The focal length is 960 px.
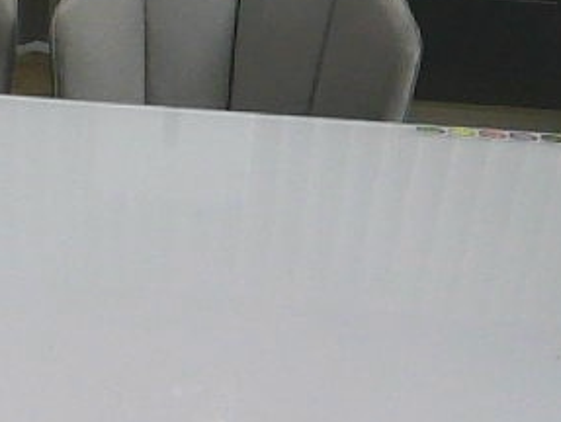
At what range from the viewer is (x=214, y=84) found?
1.349 m

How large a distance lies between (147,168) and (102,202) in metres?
0.082

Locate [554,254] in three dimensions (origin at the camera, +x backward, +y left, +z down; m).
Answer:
(-0.686, -0.183, 0.031)

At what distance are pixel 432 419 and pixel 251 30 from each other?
0.935 meters

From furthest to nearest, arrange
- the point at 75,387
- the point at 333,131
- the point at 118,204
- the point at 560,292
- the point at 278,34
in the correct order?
the point at 278,34
the point at 333,131
the point at 118,204
the point at 560,292
the point at 75,387

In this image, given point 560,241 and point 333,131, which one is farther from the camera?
point 333,131

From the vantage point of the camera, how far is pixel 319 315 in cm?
56.3

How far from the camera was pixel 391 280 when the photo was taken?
620mm

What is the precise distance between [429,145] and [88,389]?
0.498 m

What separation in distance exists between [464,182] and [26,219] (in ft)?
1.168

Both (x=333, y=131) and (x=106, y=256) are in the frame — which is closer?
(x=106, y=256)

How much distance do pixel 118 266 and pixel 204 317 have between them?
0.079 metres

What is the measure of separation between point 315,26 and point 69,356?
899mm

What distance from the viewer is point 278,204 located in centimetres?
71.8

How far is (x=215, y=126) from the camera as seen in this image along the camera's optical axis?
878 mm

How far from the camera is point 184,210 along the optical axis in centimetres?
68.6

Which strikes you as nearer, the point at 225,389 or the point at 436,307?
the point at 225,389

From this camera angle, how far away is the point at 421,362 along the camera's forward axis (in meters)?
0.528

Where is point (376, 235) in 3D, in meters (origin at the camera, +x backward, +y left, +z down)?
(-0.684, -0.065, 0.017)

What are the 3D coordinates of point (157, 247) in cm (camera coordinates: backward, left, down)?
(-62.5, 8.0, 2.3)

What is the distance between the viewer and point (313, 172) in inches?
31.04

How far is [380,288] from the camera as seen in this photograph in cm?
60.6

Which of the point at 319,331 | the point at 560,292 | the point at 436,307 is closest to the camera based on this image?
the point at 319,331
